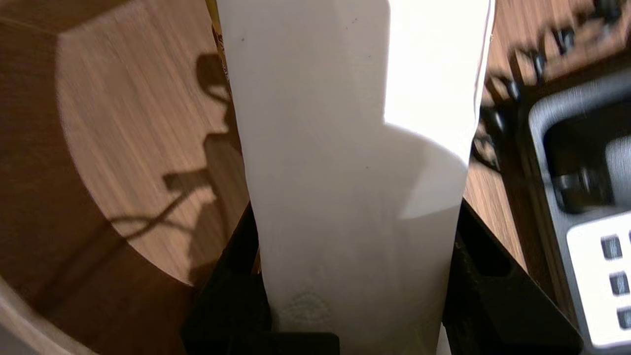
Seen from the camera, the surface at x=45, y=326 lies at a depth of 19.1cm.
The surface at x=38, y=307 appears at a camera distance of 19.3cm.
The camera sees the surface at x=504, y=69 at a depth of 18.2cm.
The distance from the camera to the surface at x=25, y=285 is 19.2cm.
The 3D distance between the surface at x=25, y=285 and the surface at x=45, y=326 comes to 2.8cm.
